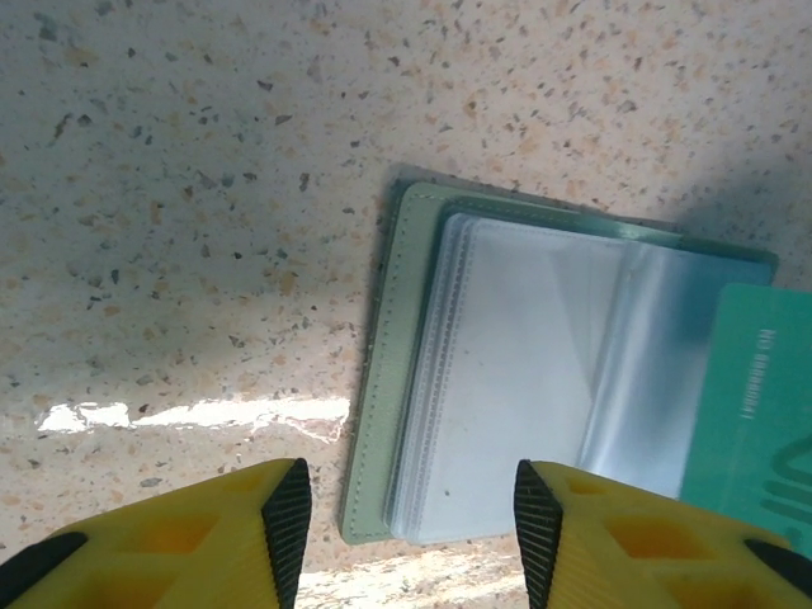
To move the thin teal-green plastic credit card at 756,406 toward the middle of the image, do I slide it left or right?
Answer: left
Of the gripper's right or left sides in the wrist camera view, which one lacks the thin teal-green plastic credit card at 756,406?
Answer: left
